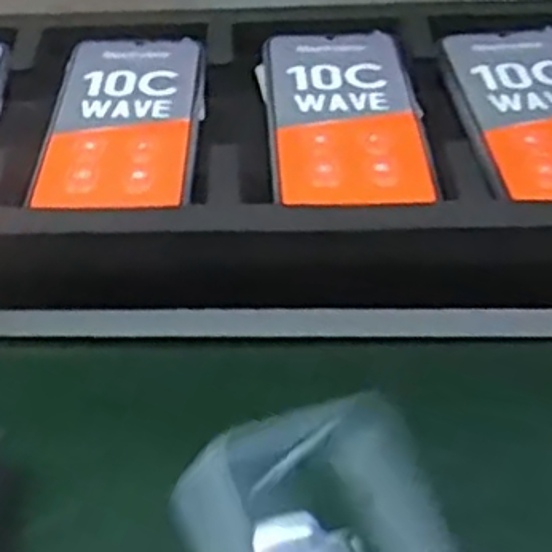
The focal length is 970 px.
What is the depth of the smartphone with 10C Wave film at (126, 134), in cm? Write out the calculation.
Edge pixels: (28, 205), (200, 45)
Actual size: about 12.8 cm
Size in pixels = sqrt((200 - 28)^2 + (205 - 45)^2) = 235 px
Depth = focal length * actual size / size in pixels = 970 * 12.8 / 235 = 52.8 cm
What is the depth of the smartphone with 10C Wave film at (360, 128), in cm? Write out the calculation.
Edge pixels: (267, 115), (422, 115)
Actual size: about 8.3 cm
Size in pixels = 422 - 267 = 155 px
Depth = focal length * actual size / size in pixels = 970 * 8.3 / 155 = 51.9 cm
